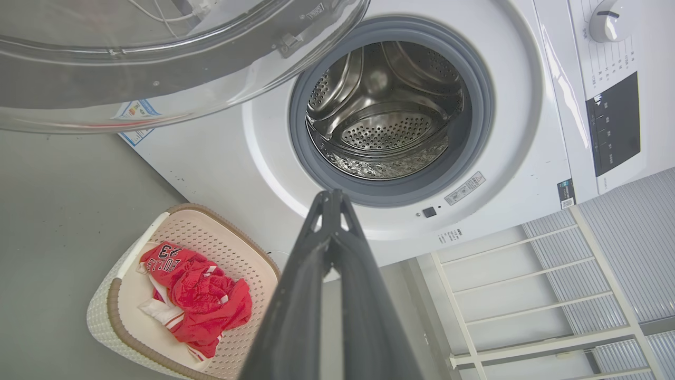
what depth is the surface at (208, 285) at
19.0 inches
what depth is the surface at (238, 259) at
22.1 inches
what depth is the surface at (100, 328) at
12.5 inches
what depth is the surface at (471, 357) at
66.6 inches
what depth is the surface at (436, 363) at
64.7 inches
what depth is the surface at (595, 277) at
55.8 inches
